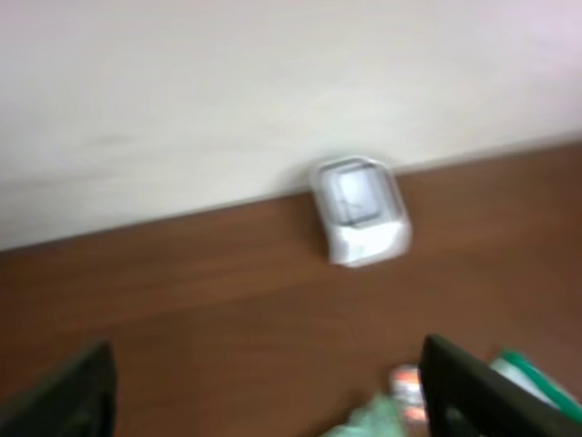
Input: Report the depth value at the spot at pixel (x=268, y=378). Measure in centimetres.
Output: 48 centimetres
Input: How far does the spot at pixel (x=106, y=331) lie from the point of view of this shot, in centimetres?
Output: 51 centimetres
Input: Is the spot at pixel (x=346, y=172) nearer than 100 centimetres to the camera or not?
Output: Yes
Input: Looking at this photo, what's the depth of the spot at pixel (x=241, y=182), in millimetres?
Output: 578 millimetres
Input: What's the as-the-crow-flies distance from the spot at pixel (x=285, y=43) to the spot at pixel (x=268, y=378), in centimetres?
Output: 38 centimetres
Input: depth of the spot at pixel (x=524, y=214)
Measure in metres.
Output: 0.60 metres
